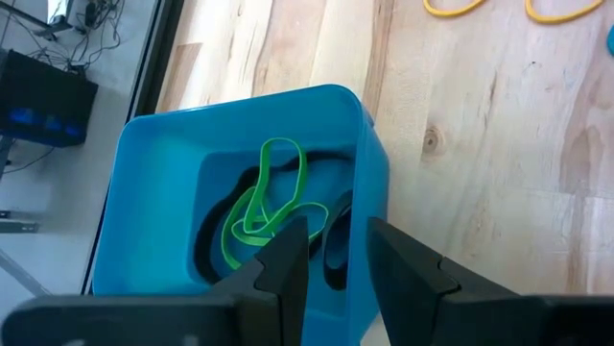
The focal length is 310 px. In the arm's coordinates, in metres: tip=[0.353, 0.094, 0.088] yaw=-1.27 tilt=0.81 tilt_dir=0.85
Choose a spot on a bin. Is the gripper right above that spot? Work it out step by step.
Bin: pixel (241, 115)
Where the gripper would land: (396, 248)
Error right in the picture ≈ -0.070 m
Error up in the picture ≈ 0.074 m
Picture right, in the arm's axes = (cos(yaw), sin(yaw)) = (cos(-1.27), sin(-1.27)) = (0.296, -0.955)
Picture up, in the arm's axes = (-sin(yaw), cos(yaw)) = (0.955, 0.296)
Move = error right · picture right + error up · picture up = -0.070 · (0.296, -0.955) + 0.074 · (0.955, 0.296) = (0.050, 0.089) m
New position = tip + move = (0.353, 0.094) + (0.050, 0.089) = (0.403, 0.183) m
Length of the move = √(0.050² + 0.089²) = 0.102 m
Lined up (within 0.02 m)? 0.102 ≥ 0.02, so no
